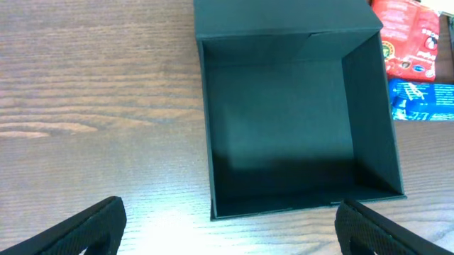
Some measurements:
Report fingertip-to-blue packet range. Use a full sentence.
The blue packet is located 0.316 metres from the end effector's fingertips.

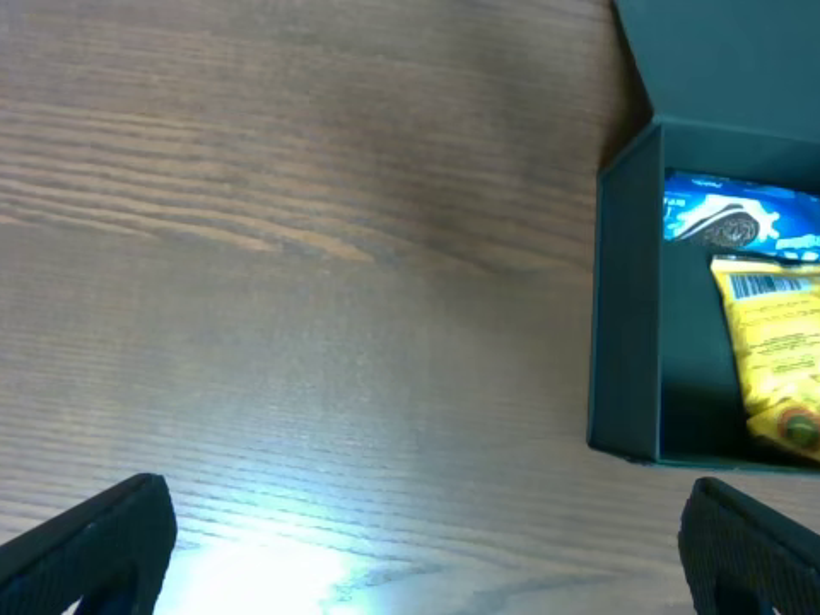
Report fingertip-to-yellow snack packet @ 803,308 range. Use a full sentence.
The yellow snack packet @ 803,308 is located 0.328 metres from the end effector's fingertips.

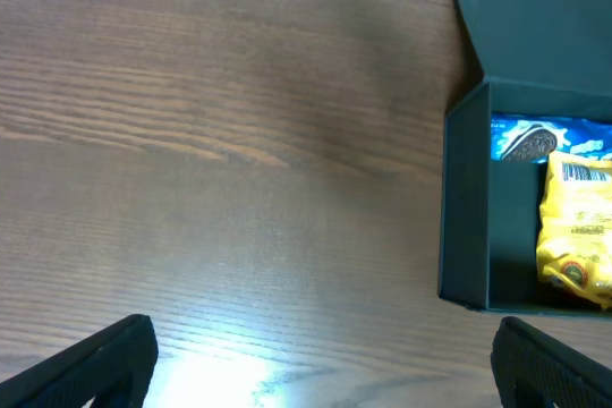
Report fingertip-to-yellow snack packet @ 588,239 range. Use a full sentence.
The yellow snack packet @ 588,239 is located 0.336 metres from the end effector's fingertips.

